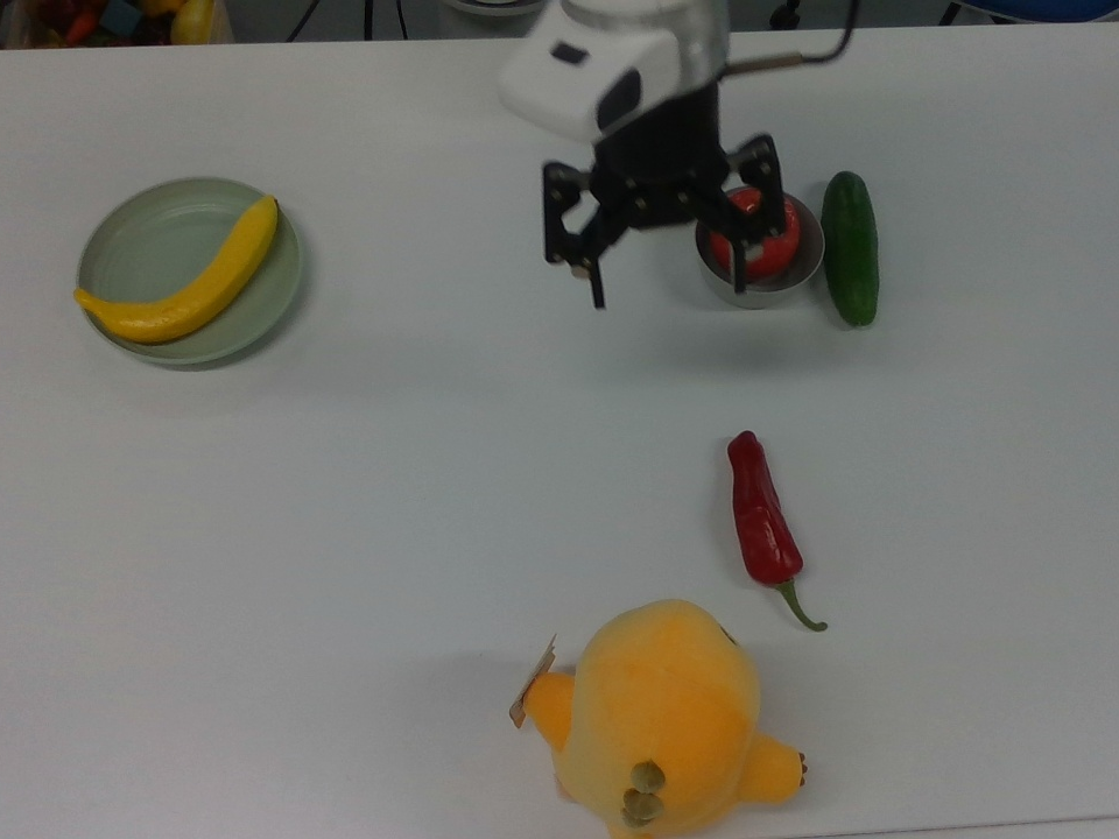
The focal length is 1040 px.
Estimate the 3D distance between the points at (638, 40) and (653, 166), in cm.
8.4
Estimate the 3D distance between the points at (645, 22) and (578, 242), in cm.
17.4
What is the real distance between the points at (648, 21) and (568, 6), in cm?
4.6
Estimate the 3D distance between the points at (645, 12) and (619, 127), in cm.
7.3
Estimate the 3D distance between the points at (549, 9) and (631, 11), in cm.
5.6
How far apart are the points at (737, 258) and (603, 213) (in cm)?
9.0
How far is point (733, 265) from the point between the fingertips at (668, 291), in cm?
4.8
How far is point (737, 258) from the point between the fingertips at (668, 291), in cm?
5.6
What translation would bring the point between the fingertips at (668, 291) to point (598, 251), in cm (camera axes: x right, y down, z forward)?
-4.7, -2.0, -4.2
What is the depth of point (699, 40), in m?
0.527
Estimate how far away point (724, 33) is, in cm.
54.1
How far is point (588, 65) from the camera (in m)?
0.512
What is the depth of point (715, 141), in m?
0.591
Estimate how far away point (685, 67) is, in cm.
53.2
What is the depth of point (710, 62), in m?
0.540
